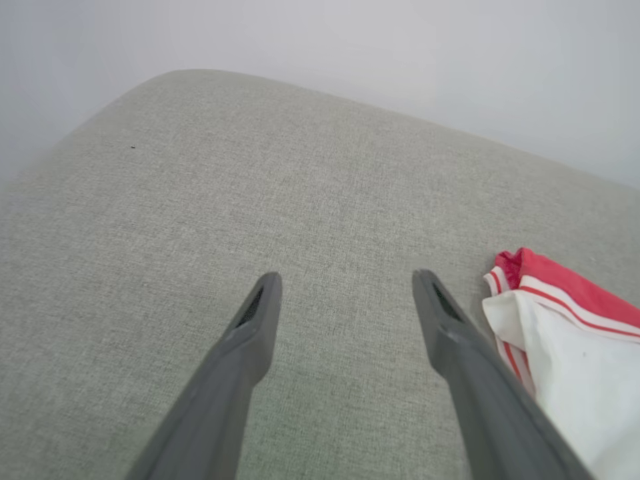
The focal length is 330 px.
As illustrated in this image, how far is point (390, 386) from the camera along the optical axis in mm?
171

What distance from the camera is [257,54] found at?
0.511 meters

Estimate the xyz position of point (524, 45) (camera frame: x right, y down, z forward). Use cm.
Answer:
(28.0, -26.9, 41.1)

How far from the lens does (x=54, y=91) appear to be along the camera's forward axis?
0.673 meters

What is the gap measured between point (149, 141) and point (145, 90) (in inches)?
4.50

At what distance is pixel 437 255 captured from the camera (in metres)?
0.225

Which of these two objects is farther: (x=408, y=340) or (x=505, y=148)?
(x=505, y=148)

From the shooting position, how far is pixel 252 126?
1.030ft

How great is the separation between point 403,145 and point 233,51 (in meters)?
0.359

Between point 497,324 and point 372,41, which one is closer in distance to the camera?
point 497,324

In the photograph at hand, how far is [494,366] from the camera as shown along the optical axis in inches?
2.59

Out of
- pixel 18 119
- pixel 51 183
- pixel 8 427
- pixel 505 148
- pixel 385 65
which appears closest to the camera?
pixel 8 427

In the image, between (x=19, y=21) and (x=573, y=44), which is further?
(x=19, y=21)

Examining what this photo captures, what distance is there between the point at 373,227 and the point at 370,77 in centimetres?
35.8

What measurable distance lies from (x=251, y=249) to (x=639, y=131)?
61.7 centimetres

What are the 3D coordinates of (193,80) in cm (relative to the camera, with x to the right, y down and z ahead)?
(-14.5, -18.4, 38.0)

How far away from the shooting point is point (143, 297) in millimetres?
193

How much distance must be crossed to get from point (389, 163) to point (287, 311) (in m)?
0.169

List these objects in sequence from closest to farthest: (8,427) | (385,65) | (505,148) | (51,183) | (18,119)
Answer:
1. (8,427)
2. (51,183)
3. (505,148)
4. (385,65)
5. (18,119)

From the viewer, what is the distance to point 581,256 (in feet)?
0.785

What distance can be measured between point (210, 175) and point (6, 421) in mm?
182

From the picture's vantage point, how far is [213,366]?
0.073 m

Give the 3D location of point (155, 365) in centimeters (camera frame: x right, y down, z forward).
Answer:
(-8.2, 6.2, 17.1)
